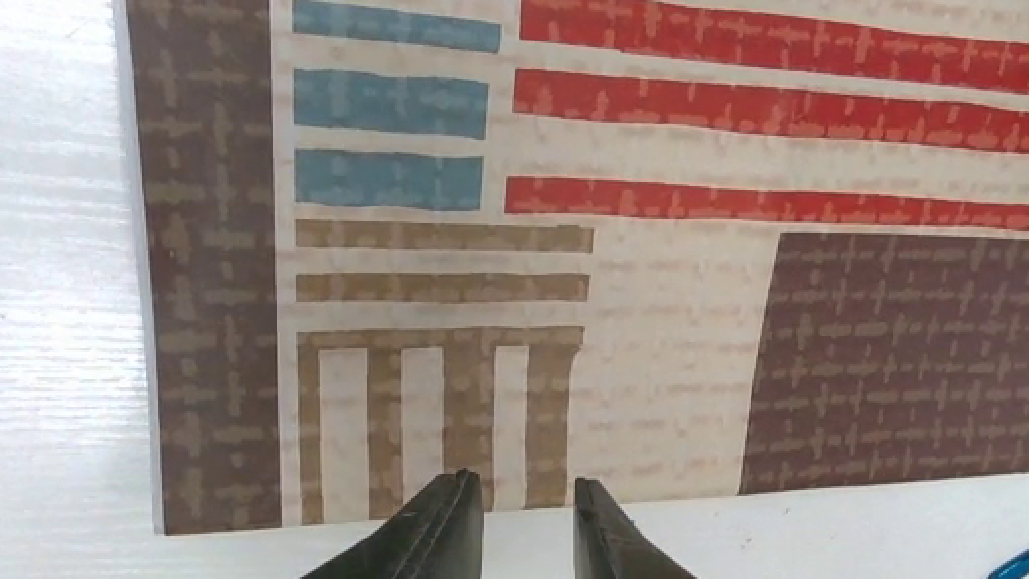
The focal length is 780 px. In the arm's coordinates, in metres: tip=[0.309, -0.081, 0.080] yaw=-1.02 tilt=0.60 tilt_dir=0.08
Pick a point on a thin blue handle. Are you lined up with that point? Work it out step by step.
Thin blue handle: pixel (1014, 572)
Going straight down, the gripper lands at: (456, 372)
Gap right in the image ≈ 0.228 m
Gap up in the image ≈ -0.110 m
Image right, in the arm's axes = (cos(yaw), sin(yaw)) = (cos(-1.02), sin(-1.02)) = (0.523, -0.852)
Image up, in the arm's axes = (-sin(yaw), cos(yaw)) = (0.852, 0.523)
Move = gap right * image right + gap up * image up = 0.228 * (0.523, -0.852) + (-0.110) * (0.852, 0.523) = (0.026, -0.252) m
New position = tip + move = (0.309, -0.081) + (0.026, -0.252) = (0.335, -0.333) m
Length of the move = sqrt(0.026^2 + (-0.252)^2) = 0.253 m
Lined up (within 0.02 m)? 0.253 >= 0.02, so no
